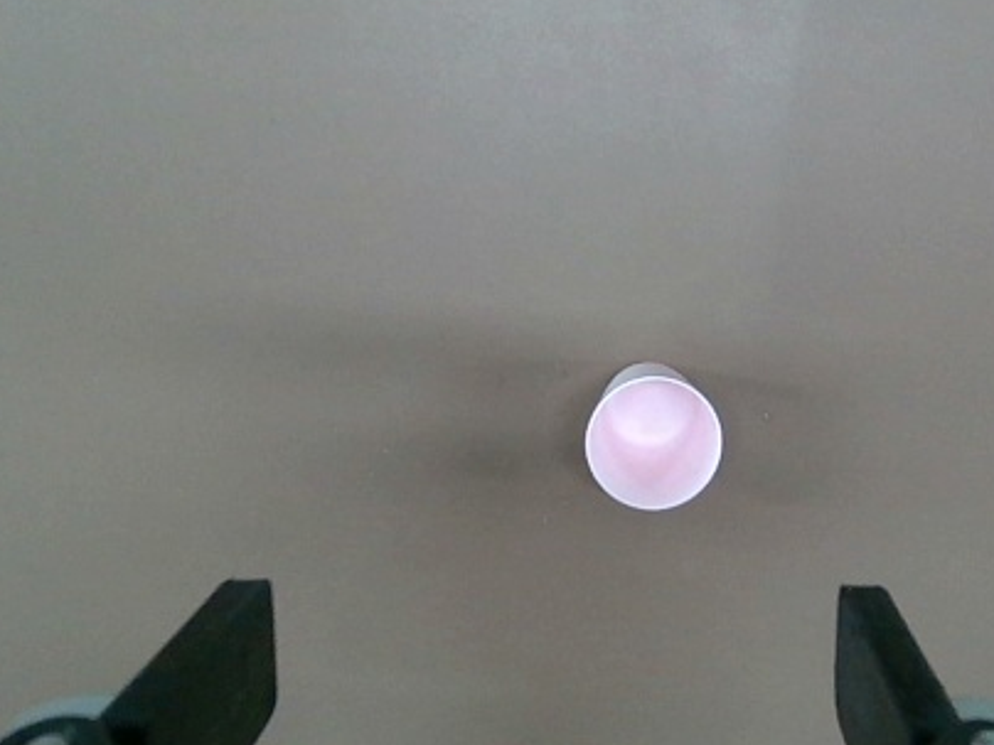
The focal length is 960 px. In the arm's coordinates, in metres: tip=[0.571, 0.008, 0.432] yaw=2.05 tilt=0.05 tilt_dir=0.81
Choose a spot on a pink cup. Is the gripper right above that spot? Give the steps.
Pink cup: at (653, 433)
Spot straight below the gripper: (594, 254)
Offset right in the image ≈ 0.034 m
Offset up in the image ≈ -0.107 m
Image right, in the arm's axes = (cos(yaw), sin(yaw)) = (cos(2.05), sin(2.05)) = (-0.461, 0.887)
Image up, in the arm's axes = (-sin(yaw), cos(yaw)) = (-0.887, -0.461)
Move = offset right × image right + offset up × image up = 0.034 × (-0.461, 0.887) + (-0.107) × (-0.887, -0.461) = (0.079, 0.079) m
Target = tip + move = (0.571, 0.008) + (0.079, 0.079) = (0.650, 0.087) m
Length of the move = √(0.079² + 0.079²) = 0.112 m
Lined up (within 0.02 m)? 0.112 ≥ 0.02, so no
